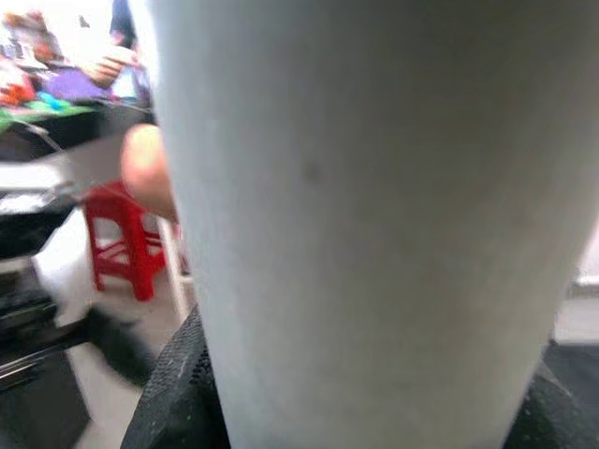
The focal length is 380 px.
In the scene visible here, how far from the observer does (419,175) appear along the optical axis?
4.1 cm

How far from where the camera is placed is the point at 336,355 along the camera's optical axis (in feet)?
0.176

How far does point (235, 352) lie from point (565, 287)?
49 mm

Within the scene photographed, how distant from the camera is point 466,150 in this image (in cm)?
3.8

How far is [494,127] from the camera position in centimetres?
3.7

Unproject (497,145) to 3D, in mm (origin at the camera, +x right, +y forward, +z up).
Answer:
(20, 38, 7)

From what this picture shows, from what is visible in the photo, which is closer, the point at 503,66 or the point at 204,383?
the point at 503,66

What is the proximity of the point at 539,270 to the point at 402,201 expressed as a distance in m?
0.020

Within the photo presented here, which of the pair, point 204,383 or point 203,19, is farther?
point 204,383

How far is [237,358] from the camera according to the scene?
0.059 metres

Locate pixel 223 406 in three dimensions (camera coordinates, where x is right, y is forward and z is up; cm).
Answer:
(-1.3, 6.4, -3.2)

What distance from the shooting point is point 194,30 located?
0.038m

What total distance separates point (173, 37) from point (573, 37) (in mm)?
39

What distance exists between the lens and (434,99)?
0.037 m

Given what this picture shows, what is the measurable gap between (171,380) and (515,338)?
0.053 m

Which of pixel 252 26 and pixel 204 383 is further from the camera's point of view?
pixel 204 383

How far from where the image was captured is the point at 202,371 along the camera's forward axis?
0.065 metres
